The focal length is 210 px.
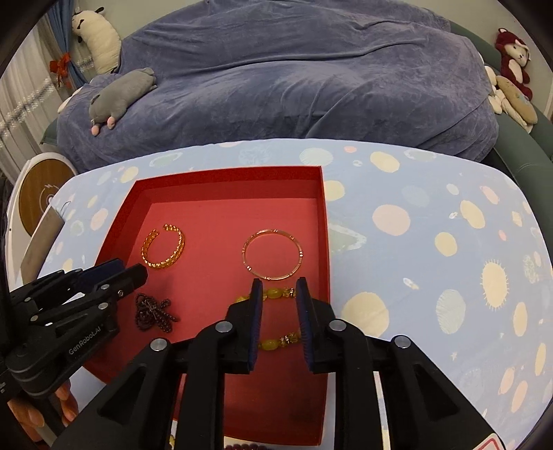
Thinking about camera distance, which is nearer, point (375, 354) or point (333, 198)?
point (375, 354)

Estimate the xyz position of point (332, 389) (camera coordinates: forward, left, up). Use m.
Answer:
(0.142, -0.046, -0.132)

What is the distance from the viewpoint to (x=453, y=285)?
0.565 feet

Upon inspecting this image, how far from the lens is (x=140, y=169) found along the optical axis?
340 mm

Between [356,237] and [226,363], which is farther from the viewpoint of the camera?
[356,237]

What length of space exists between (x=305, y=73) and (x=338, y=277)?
2.512ft

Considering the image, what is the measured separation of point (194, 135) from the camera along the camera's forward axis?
0.712 metres

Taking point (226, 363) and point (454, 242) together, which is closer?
point (226, 363)

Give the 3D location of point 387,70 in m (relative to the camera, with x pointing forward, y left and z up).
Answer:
(0.630, -0.470, 0.694)

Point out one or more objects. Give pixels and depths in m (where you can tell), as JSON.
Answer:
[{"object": "round wooden disc", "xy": [37, 193]}, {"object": "thin rose-gold bangle", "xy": [272, 231]}, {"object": "yellow bead bracelet", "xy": [272, 294]}, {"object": "red box", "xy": [225, 172], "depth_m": 0.228}, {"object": "light-blue spotted tablecloth", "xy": [414, 225], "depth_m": 0.217}, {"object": "gold chain cuff", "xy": [181, 242]}]

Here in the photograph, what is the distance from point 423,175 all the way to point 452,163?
0.101 m

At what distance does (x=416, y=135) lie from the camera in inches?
24.39

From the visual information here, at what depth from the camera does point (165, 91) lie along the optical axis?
0.773 metres

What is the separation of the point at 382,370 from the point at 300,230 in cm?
17.4

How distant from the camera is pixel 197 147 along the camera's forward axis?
0.348 metres

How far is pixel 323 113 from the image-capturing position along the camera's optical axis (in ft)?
2.066

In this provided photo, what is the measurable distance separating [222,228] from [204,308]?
93 millimetres

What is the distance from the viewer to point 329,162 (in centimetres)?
28.6
